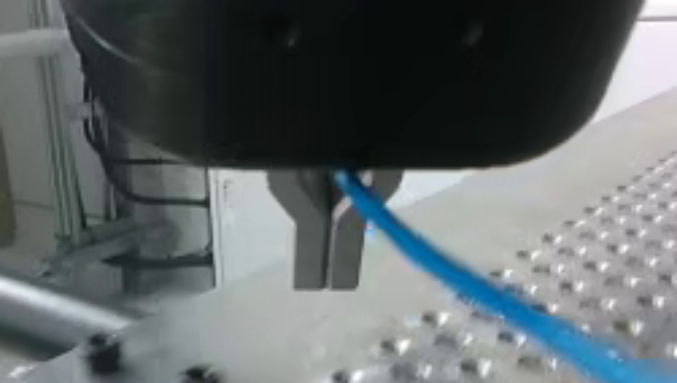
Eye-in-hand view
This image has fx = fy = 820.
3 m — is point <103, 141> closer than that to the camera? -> yes
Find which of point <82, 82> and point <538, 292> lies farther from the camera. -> point <82, 82>
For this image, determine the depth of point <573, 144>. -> 0.43 m
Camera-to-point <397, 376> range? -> 0.18 m
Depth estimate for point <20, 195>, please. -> 2.49 m
